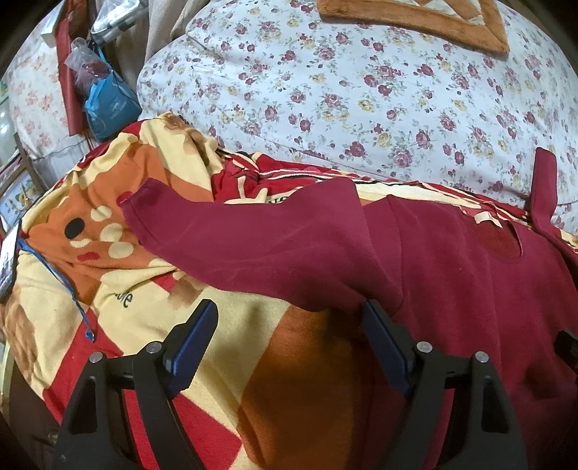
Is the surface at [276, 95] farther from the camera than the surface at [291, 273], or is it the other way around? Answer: surface at [276, 95]
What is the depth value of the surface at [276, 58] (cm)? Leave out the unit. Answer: 32.7
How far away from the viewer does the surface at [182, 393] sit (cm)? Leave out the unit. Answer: 11.0
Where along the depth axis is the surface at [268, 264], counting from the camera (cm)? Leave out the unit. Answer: 13.8
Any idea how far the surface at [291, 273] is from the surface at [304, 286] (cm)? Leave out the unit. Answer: 1.1
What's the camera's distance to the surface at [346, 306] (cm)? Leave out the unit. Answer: 12.7
